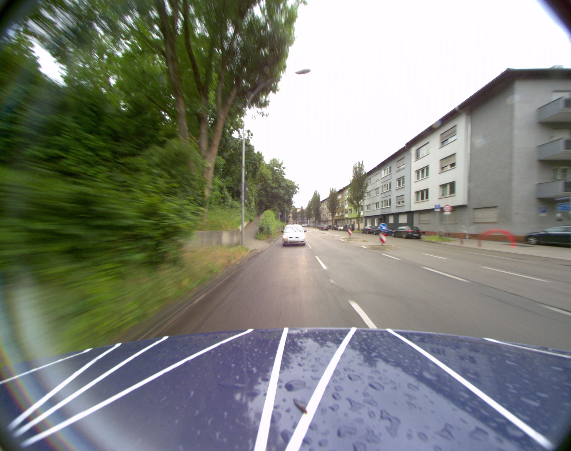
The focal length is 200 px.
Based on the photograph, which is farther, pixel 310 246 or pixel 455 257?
pixel 310 246

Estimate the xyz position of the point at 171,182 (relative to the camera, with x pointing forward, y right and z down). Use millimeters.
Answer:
(7907, -4552, -1766)

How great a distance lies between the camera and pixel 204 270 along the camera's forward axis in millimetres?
5513

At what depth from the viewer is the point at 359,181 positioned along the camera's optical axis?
40890 mm

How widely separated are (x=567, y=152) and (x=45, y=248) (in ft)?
86.7

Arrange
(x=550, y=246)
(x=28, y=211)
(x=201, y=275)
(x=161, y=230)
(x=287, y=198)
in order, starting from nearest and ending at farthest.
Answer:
(x=28, y=211)
(x=161, y=230)
(x=201, y=275)
(x=550, y=246)
(x=287, y=198)

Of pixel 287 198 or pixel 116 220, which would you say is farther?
pixel 287 198

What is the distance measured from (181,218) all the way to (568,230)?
66.8ft

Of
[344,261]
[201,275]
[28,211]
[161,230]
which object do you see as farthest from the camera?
[344,261]

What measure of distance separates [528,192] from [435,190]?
859 cm

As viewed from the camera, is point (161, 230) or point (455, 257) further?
point (455, 257)

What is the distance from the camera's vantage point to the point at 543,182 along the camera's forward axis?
1517cm

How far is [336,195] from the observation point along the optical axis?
209 ft

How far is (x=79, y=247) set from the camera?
3.13 metres

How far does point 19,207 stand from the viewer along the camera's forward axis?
2.44m

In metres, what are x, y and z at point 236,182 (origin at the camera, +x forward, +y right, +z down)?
(29.47, -7.34, -6.62)

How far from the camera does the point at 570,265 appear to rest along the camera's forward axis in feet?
26.3

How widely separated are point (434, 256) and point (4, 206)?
12.3 metres

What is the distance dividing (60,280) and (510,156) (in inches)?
1006

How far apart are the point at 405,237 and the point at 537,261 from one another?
47.1 feet

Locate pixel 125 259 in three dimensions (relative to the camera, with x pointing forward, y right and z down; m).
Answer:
(3.75, -3.01, 0.59)

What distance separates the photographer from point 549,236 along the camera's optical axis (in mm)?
13440

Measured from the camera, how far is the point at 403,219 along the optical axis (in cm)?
3229
